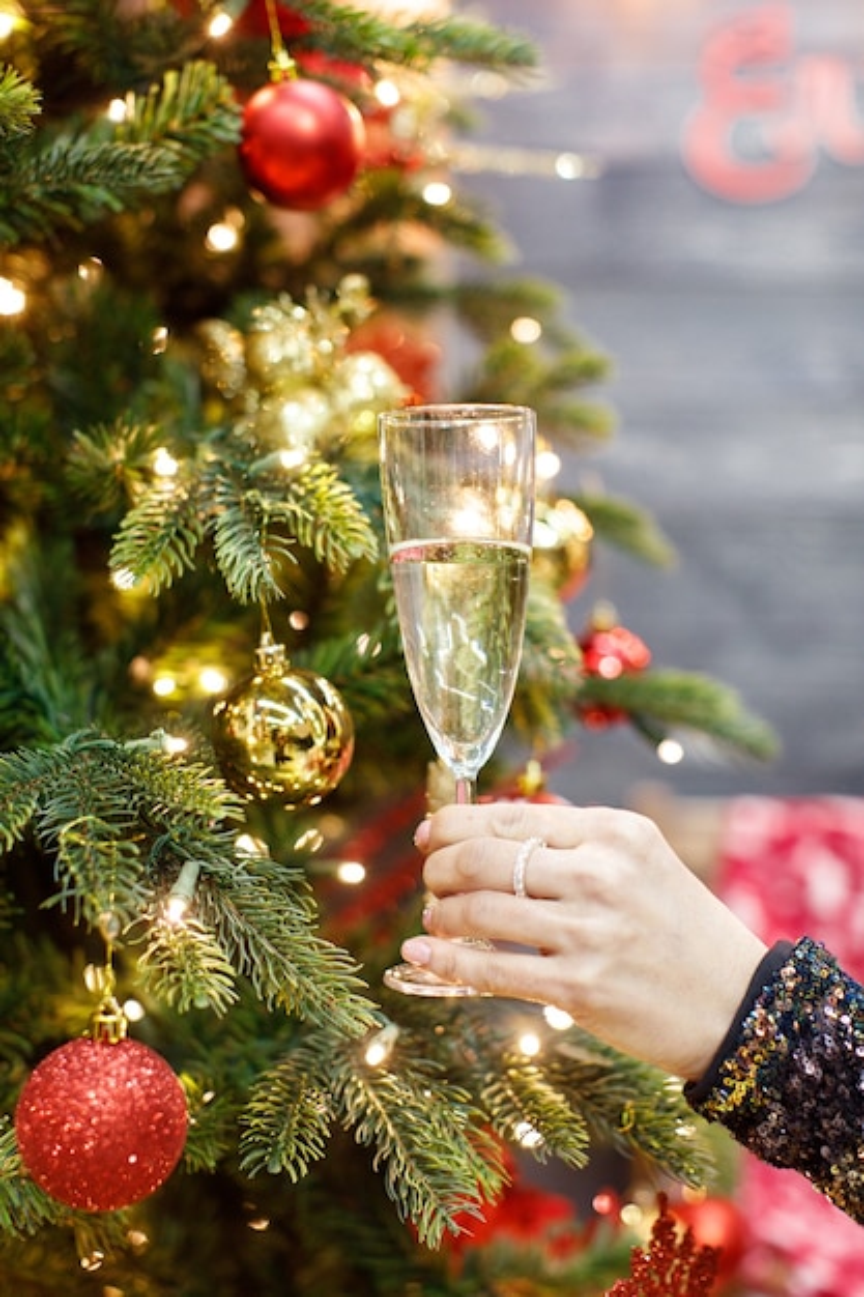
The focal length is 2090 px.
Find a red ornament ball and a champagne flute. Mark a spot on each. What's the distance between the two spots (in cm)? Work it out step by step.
Red ornament ball: at (102, 1123), depth ≈ 75.7 cm
Champagne flute: at (458, 583), depth ≈ 81.4 cm
Difference in the image plane ≈ 23.6 cm
Depth difference = 81.4 − 75.7 = 5.7 cm
Total distance = √(difference in the image plane² + depth difference²) = √(23.6² + 5.7²) = 24.3 cm
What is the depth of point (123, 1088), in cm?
76.6
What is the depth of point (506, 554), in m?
0.825
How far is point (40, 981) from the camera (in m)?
0.946
